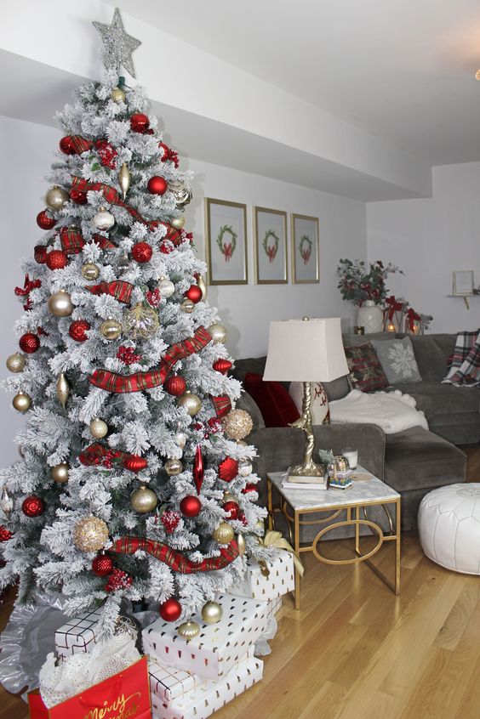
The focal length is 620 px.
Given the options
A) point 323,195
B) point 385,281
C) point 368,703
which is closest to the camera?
point 368,703

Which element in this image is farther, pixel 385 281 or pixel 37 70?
pixel 385 281

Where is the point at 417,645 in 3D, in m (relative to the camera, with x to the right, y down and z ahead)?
(0.65, 1.05, 2.26)

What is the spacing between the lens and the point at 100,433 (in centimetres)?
203

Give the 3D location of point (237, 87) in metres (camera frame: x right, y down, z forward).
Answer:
(-0.01, -1.43, 3.23)

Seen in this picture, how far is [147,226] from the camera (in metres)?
2.20

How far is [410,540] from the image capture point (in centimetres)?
317

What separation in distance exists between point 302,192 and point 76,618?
12.9 ft

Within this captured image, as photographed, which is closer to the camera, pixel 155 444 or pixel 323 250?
pixel 155 444

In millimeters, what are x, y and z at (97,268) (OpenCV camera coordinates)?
(-476, -305, 2055)

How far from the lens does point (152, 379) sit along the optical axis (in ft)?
6.71

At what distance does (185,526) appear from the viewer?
2221 mm

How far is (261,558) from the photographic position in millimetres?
2352

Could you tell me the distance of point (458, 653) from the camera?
2.20 meters

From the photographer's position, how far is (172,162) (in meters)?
2.36

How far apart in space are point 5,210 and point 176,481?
1.52m

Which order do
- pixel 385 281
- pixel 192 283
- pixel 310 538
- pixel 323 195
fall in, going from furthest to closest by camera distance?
pixel 385 281 > pixel 323 195 > pixel 310 538 > pixel 192 283

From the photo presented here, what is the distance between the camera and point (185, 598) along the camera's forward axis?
2.02 m

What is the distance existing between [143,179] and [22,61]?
1.94ft

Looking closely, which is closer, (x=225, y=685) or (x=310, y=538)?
(x=225, y=685)

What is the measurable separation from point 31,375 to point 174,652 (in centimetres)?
106

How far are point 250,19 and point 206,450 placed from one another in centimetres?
186

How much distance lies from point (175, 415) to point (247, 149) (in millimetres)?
2111
